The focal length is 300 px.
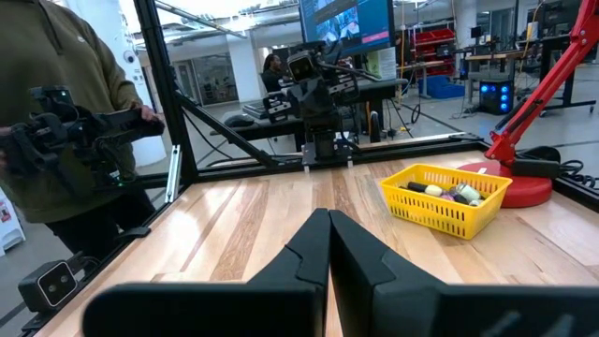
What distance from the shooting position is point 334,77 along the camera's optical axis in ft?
1.892

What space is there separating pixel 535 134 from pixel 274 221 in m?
3.972

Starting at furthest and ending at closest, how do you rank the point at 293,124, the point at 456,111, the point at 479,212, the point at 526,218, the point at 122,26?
the point at 456,111
the point at 122,26
the point at 293,124
the point at 526,218
the point at 479,212

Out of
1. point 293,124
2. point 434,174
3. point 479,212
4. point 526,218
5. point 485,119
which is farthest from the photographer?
point 485,119

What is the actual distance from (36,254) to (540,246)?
2986 millimetres

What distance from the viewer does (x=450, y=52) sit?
4.883 metres

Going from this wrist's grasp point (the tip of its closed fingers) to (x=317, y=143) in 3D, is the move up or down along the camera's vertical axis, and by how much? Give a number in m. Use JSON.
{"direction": "up", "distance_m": 0.083}

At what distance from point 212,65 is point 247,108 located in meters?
3.665

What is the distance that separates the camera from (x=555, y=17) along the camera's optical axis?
136.45 inches

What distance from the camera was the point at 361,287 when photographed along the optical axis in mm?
64

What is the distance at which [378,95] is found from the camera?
1205 millimetres

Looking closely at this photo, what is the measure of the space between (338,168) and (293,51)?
0.298 metres

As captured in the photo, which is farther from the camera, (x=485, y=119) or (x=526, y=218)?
(x=485, y=119)

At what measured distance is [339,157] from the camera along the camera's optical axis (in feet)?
2.482

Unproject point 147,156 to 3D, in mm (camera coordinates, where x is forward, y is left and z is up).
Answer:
(3780, 1898, 159)

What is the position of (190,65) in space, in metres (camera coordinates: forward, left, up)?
(4.552, 1.637, 1.572)

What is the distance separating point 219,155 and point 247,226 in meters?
0.438

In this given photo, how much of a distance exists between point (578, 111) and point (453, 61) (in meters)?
1.850

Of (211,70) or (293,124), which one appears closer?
(293,124)

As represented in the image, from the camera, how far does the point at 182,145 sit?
0.767 metres

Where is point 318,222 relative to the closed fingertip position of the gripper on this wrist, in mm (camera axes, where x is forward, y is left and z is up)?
(-18, 5, 3)

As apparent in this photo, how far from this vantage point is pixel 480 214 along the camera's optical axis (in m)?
0.388

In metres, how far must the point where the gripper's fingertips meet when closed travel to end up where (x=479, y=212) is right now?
0.348

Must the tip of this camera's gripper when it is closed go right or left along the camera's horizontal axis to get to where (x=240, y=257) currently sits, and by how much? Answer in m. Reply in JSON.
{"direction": "left", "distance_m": 0.097}

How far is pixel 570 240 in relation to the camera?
37.4 centimetres

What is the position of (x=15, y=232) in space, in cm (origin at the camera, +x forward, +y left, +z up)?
(242.1, 228.4, -50.8)

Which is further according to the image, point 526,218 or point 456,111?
point 456,111
